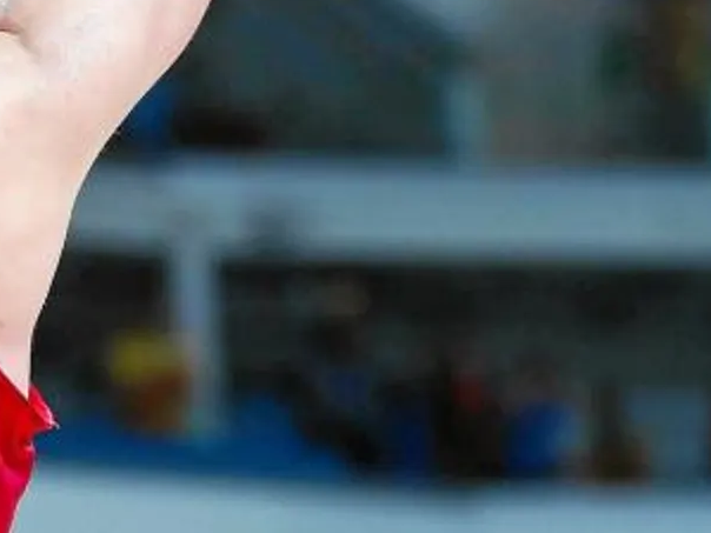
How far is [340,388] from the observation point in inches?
1863

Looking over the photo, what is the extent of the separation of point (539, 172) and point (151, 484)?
20.6 feet

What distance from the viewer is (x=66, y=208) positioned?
249 inches

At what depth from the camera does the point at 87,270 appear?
48872 mm

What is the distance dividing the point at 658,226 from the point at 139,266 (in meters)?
3.84

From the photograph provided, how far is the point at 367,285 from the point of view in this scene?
51.2 m

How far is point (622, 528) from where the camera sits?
153ft

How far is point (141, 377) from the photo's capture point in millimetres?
44297

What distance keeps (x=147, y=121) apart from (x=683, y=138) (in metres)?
3.71

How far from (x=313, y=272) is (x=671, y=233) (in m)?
2.76

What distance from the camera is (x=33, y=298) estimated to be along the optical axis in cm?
630

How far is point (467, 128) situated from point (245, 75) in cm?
188

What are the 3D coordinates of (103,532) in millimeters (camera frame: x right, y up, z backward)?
(-1569, -1654, -42579)

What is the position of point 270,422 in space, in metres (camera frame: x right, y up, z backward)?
(-0.58, -1.06, -46.42)

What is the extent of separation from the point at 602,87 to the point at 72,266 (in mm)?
4075

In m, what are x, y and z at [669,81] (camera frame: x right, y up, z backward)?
(2.14, 1.26, -46.89)

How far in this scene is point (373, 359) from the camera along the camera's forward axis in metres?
50.5

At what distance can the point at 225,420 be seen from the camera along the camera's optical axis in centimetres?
4629
